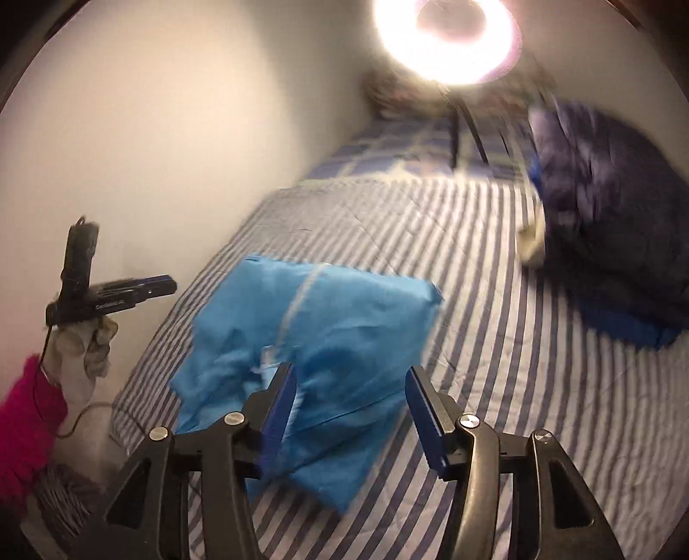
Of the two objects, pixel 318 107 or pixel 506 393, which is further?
pixel 318 107

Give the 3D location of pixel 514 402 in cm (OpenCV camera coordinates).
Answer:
(15.3, 9.8, 19.0)

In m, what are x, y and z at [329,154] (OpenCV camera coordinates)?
(-0.056, -0.494, 0.831)

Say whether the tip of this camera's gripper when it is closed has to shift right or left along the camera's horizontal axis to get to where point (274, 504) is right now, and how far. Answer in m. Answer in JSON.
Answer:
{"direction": "left", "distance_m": 0.071}

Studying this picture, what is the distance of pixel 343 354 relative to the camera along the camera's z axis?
0.231 meters

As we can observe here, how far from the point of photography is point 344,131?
2.815ft

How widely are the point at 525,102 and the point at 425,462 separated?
115.1 centimetres

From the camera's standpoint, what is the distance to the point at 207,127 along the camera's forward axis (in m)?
0.465

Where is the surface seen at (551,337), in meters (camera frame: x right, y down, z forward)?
(0.214, 0.044, 0.211)

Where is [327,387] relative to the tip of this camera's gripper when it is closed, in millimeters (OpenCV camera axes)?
(-17, 44, 93)

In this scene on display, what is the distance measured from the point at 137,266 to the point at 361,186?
1.694 ft

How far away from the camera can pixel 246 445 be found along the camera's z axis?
6.7cm

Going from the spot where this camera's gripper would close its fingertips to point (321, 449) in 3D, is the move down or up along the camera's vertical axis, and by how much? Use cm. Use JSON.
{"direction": "down", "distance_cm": 10.0}

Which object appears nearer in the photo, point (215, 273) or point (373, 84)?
point (215, 273)

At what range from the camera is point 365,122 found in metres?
0.948

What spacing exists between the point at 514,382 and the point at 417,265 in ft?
0.650

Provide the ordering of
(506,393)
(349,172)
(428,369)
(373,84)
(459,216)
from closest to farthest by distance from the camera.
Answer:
1. (506,393)
2. (428,369)
3. (459,216)
4. (349,172)
5. (373,84)

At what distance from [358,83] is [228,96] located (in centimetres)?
63.8

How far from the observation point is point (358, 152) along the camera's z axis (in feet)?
2.467

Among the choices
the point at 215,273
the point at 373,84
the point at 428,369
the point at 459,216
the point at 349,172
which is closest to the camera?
the point at 428,369

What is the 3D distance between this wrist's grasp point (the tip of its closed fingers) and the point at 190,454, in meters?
0.087

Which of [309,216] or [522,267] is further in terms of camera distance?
[309,216]

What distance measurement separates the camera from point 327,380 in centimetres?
22.6

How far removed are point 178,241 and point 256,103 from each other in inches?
16.64

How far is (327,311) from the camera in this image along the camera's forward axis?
27.0 cm

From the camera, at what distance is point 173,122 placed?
0.391 metres

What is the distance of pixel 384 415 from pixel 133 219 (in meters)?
0.560
